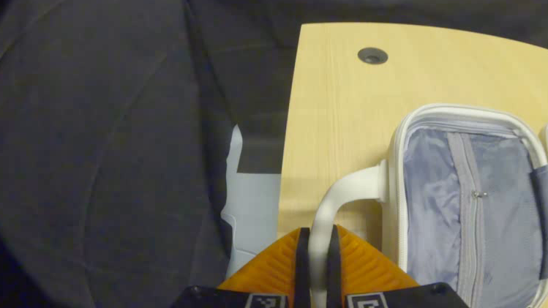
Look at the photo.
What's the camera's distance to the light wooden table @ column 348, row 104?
About 15.0 inches
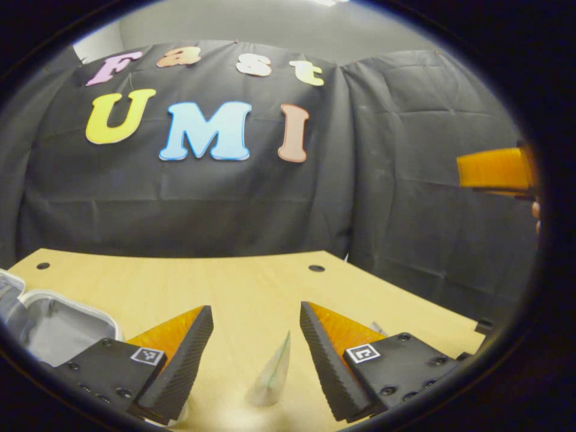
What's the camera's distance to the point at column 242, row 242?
About 34.0 inches
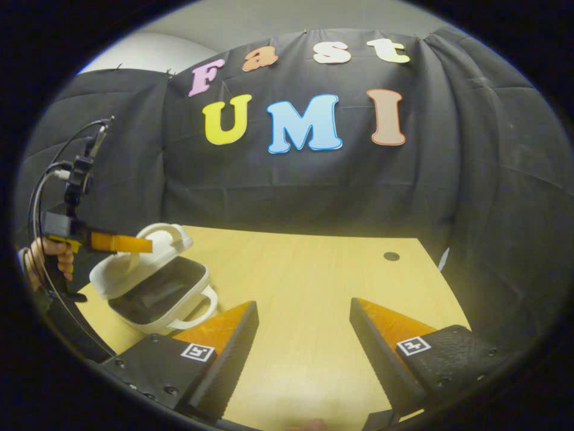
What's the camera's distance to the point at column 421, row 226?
About 29.4 inches
